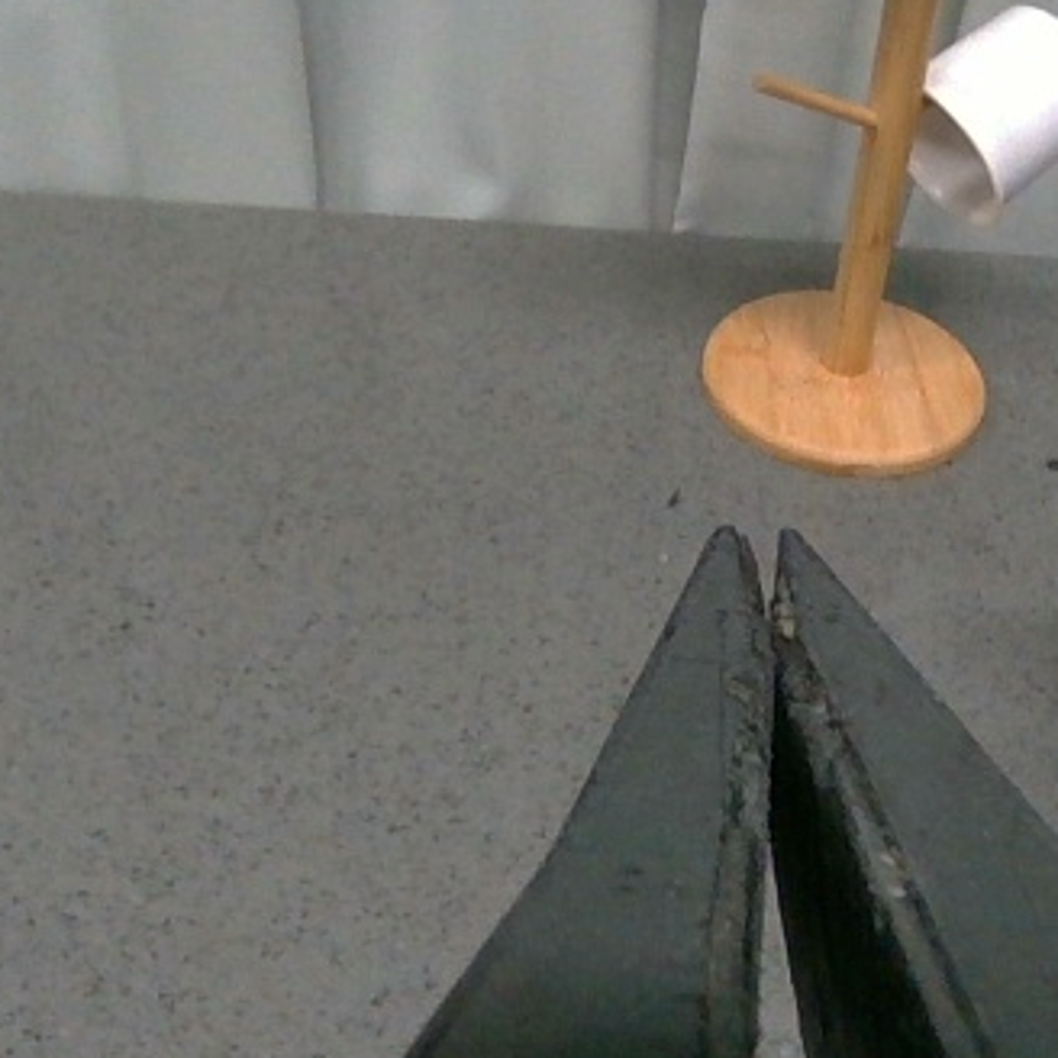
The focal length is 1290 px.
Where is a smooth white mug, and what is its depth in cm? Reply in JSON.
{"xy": [1014, 91], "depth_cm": 51.2}
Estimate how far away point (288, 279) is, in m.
0.649
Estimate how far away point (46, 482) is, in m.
0.514
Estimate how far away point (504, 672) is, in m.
0.447
